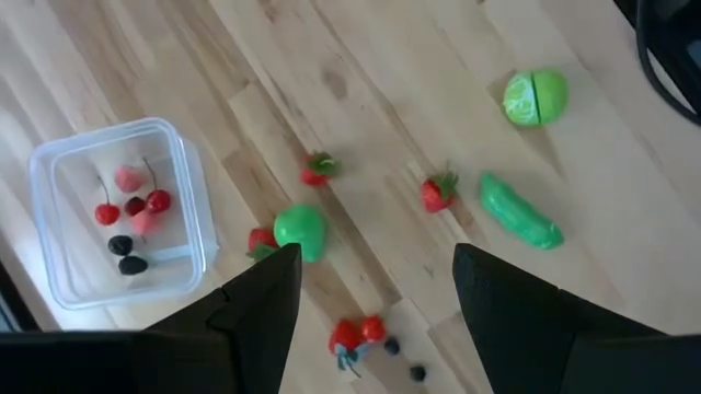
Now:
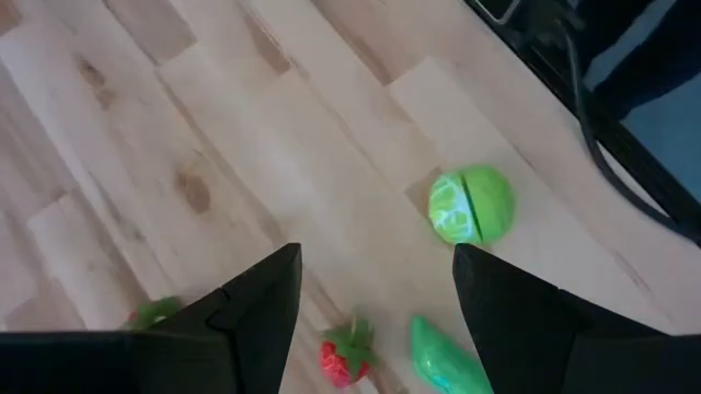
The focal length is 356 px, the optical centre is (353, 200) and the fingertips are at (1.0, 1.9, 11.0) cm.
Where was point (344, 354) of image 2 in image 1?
[438, 188]
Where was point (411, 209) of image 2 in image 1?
[489, 99]
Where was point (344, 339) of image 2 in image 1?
[438, 181]
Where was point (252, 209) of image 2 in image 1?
[376, 97]
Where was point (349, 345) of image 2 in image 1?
[442, 184]
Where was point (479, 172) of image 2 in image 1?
[545, 74]
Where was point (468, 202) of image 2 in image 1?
[534, 94]
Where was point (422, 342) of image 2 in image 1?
[488, 186]
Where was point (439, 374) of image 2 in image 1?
[498, 205]
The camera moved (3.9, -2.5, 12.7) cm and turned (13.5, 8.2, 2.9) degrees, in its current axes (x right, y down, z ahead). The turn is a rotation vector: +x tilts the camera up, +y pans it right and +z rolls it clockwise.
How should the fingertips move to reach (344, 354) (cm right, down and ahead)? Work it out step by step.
In image 1: (438, 188)
Lens distortion: small
Corrected for the turn = (438, 188) rotated by (-13.5, -8.2, -2.9) degrees = (388, 269)
Disparity in y = 269 − 354 = -85 px
Pixels from centre = 269 − 200 = 69 px
Depth = (focal length × move down − pixels from centre × move ahead) / disparity = (356 × (-2.5) − 69 × 12.7) / (-85) = (-890 − 876.3) / (-85) = -1766.3 / (-85) = 20.8 cm
Right of the camera = (x − centre x) × depth / focal length = (344 − 353) × 20.8 / 356 = -0.5 cm
Down from the camera = (y − centre y) × depth / focal length = (354 − 200) × 20.8 / 356 = 9.0 cm
Offset = (right, down, depth) − fingertips = (-0.5, 9.0, 20.8) − (1.0, 1.9, 11.0) = (-1.5, 7.1, 9.8) cm
Between the fingers? no
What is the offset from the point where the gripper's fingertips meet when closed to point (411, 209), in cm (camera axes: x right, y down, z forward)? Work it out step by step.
In image 1: (489, 99)
Lens distortion: small, but there's too little parallax to triangulate reliably
Estimated depth ≈ 25.0 cm
Right of the camera = (x − centre x) × depth / focal length = (411 − 353) × 25.0 / 356 = 4.1 cm
Down from the camera = (y − centre y) × depth / focal length = (209 − 200) × 25.0 / 356 = 0.6 cm
Offset = (right, down, depth) − fingertips = (4.1, 0.6, 25.0) − (1.0, 1.9, 11.0) = (3.1, -1.3, 14.0) cm
Between the fingers? no
